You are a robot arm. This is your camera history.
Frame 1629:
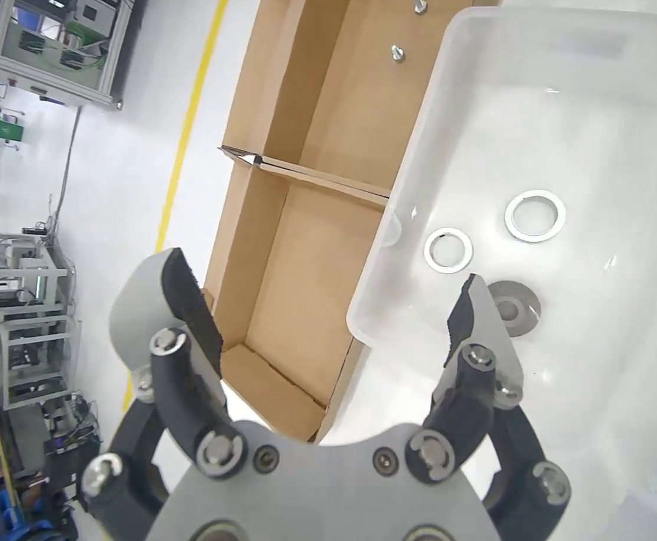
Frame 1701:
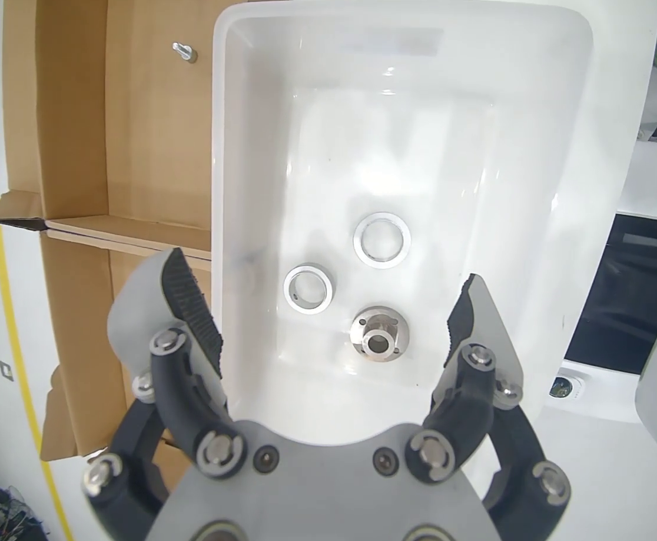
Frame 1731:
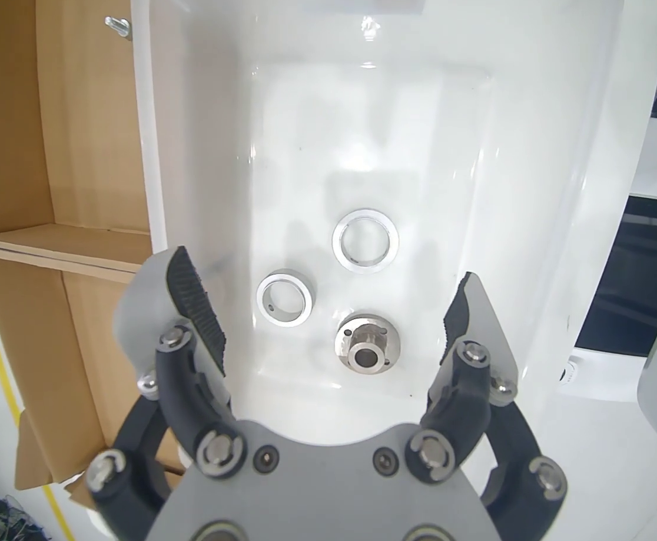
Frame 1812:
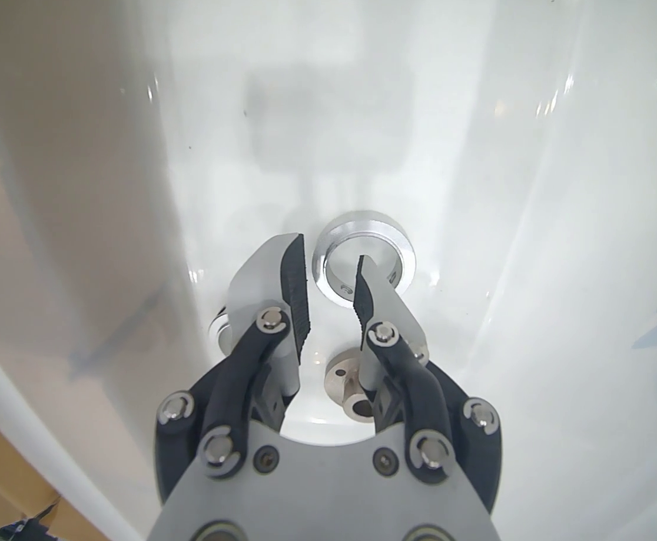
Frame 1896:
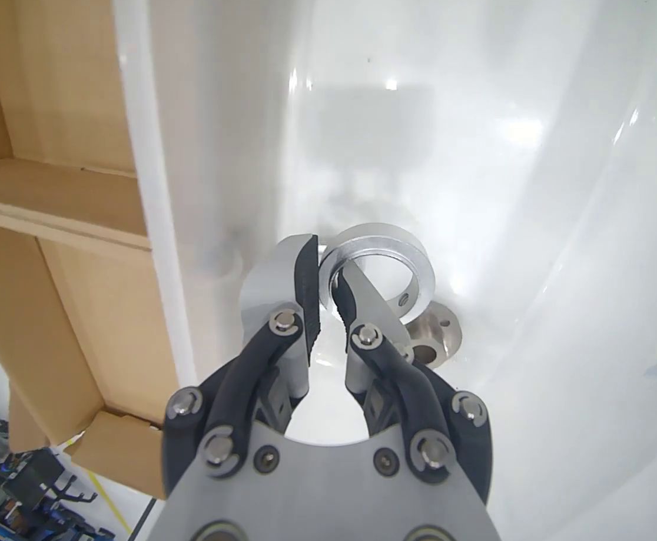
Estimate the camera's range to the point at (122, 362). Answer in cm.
About 29 centimetres.

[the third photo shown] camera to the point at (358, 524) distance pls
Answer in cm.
About 5 centimetres.

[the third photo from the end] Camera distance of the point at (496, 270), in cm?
About 21 centimetres.

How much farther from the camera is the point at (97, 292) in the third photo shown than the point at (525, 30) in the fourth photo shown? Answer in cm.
19 centimetres.

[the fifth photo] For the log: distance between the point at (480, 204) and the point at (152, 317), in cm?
About 27 centimetres.

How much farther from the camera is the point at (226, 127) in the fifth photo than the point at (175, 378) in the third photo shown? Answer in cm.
4 centimetres.

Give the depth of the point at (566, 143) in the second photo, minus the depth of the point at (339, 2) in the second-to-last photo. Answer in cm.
4 centimetres.

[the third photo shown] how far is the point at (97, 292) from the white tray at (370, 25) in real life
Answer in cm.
About 34 centimetres.

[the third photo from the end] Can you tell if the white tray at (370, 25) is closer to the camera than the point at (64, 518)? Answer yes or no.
Yes.

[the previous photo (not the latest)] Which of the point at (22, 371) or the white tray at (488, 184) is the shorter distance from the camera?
The point at (22, 371).

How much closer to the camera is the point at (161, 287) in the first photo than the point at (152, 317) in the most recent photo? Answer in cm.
16 centimetres.

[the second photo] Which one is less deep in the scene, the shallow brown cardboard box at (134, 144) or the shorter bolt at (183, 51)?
The shorter bolt.

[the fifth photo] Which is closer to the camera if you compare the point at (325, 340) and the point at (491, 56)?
The point at (491, 56).

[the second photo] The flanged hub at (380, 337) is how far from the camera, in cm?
About 27 centimetres.

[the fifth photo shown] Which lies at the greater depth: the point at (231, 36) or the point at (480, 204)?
The point at (480, 204).

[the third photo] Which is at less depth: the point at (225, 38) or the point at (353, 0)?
The point at (353, 0).

